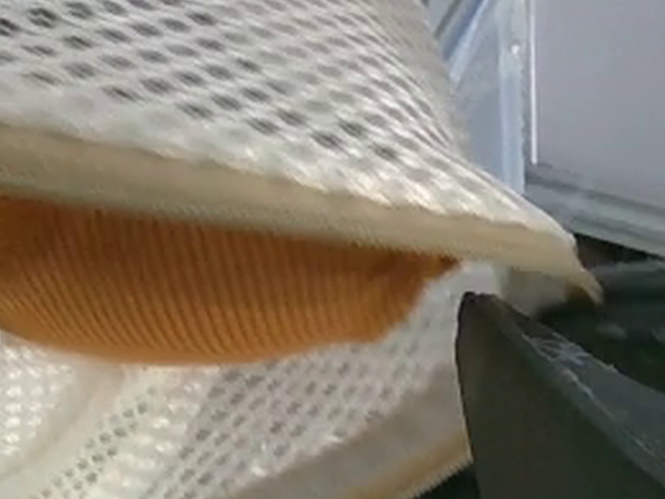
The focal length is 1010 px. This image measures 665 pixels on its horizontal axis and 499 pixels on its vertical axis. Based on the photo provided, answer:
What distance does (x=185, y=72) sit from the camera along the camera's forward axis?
0.117m

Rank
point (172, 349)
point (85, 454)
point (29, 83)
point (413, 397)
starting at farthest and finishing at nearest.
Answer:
1. point (85, 454)
2. point (413, 397)
3. point (172, 349)
4. point (29, 83)

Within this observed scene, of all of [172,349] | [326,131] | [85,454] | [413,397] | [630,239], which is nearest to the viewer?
[326,131]

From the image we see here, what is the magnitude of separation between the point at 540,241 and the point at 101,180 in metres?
0.064

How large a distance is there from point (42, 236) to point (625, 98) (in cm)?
57.5

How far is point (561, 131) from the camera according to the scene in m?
0.711

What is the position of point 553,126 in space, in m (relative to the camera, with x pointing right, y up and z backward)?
(0.151, 0.085, -0.708)

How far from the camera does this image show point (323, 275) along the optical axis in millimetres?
149

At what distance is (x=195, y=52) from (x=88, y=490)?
0.110 metres

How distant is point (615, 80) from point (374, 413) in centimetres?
52.0

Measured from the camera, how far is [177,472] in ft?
0.641

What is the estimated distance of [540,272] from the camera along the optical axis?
5.68 inches

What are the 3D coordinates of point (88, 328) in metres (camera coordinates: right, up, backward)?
(-0.038, -0.012, -0.155)

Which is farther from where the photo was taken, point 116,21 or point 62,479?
point 62,479

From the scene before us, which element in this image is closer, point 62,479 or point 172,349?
point 172,349

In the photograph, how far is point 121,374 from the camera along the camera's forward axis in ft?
0.635

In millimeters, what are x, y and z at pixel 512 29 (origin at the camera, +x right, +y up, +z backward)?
(107, 132, -607)

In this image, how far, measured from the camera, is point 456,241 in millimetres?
129

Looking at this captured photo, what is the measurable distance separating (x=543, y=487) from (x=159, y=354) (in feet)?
0.228

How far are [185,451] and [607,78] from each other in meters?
0.522

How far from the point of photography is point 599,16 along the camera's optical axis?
0.614 meters

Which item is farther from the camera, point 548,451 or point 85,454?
point 85,454

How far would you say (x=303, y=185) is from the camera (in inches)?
4.58
